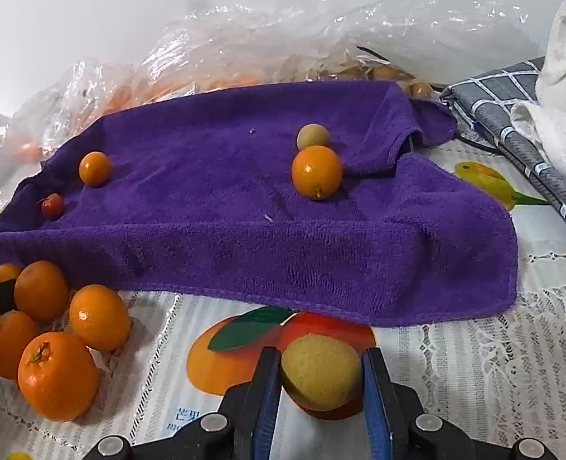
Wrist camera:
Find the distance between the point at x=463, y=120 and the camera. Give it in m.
Maybe 0.27 m.

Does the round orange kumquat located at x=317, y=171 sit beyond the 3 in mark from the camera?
yes

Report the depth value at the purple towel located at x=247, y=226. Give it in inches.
It's about 6 in away.

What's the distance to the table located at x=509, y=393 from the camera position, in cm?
Approximately 10 cm.

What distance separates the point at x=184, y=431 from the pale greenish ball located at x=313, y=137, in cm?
Roughly 21 cm in a straight line.

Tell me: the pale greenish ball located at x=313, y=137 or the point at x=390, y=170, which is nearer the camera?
It's the point at x=390, y=170.

